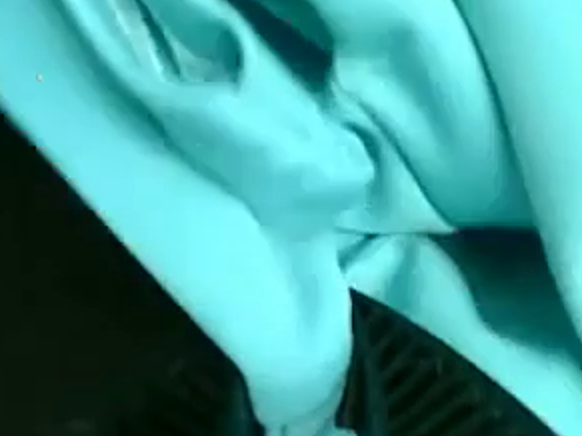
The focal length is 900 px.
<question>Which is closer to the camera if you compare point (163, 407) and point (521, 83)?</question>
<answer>point (163, 407)</answer>
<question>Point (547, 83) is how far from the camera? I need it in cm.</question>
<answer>12.5</answer>
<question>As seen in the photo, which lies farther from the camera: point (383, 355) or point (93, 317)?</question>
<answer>point (93, 317)</answer>
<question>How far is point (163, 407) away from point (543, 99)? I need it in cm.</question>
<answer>6.6</answer>
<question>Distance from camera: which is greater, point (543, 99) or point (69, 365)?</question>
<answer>point (69, 365)</answer>
